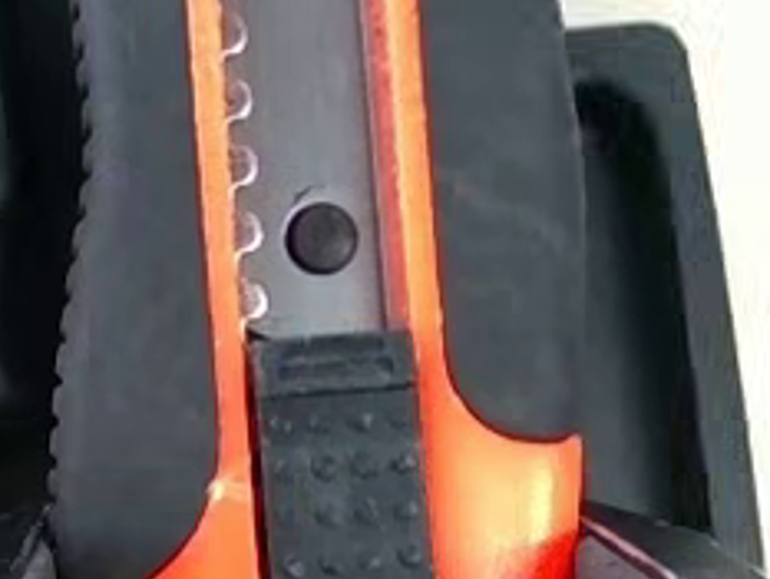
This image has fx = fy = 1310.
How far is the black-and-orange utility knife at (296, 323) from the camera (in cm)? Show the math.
Actual span ~ 3.4 cm
Endpoints: (68, 322), (580, 325)
Span in the image = sqrt((580 - 68)**2 + (325 - 322)**2) = 512 px
Depth = focal length * actual span / span in the image = 1310 * 3.4 / 512 = 8.7 cm
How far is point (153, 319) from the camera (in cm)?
8.5
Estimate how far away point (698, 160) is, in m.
0.105
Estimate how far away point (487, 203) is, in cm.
8.6
